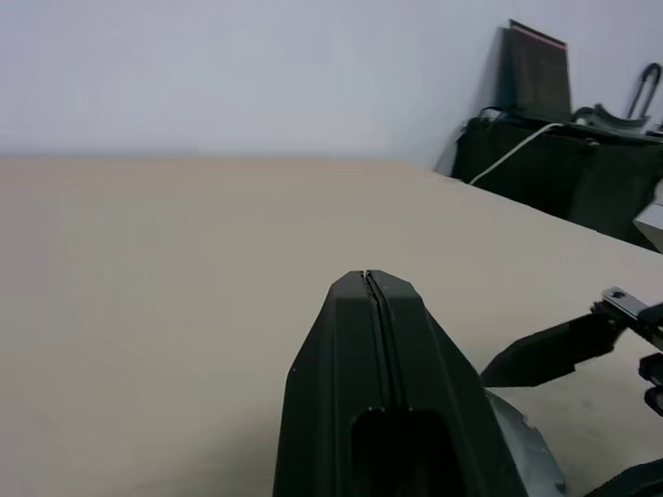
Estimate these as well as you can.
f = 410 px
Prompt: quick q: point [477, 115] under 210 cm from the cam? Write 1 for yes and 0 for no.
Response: 1

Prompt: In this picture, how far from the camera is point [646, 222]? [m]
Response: I'd estimate 0.19 m.

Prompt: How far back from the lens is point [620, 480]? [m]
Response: About 0.13 m from the camera.

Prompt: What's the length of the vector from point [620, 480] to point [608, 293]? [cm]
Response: About 10 cm.

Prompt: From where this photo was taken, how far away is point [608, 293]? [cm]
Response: Its depth is about 20 cm.

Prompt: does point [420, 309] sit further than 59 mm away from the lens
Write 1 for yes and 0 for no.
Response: 1

